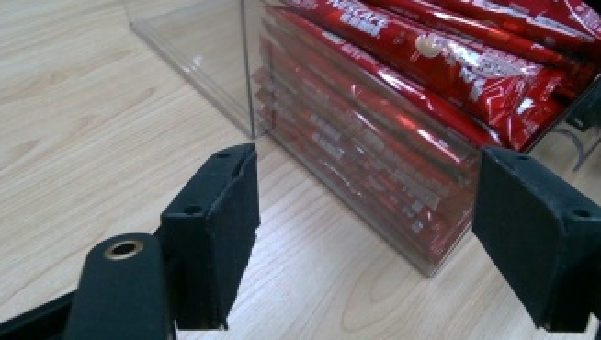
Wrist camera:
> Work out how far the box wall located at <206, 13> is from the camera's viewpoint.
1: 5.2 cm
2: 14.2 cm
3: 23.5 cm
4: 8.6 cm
3
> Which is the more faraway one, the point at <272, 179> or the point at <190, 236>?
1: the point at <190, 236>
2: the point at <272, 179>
2
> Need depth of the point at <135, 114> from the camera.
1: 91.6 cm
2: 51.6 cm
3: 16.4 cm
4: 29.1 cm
4
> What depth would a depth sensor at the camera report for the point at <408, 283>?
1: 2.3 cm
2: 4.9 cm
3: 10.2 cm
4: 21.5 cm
4
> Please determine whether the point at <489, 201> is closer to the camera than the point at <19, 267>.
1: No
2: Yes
2
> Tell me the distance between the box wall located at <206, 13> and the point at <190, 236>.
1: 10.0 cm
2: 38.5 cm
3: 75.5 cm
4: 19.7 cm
4
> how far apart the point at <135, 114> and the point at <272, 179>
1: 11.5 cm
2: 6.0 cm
1
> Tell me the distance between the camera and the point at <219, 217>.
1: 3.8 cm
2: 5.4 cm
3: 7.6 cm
3
